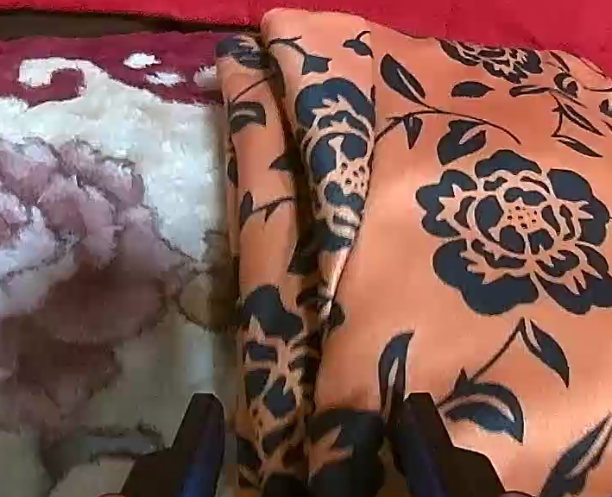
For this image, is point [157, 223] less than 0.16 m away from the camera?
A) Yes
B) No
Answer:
B)
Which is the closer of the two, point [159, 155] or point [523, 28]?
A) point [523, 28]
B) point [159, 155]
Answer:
B)
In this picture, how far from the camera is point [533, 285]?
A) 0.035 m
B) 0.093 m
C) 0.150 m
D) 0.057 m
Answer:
C)
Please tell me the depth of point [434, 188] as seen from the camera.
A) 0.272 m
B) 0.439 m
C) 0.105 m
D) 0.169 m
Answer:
D)
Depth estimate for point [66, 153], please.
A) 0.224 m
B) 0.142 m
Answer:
A)
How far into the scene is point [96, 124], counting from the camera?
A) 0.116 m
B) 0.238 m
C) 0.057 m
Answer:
B)
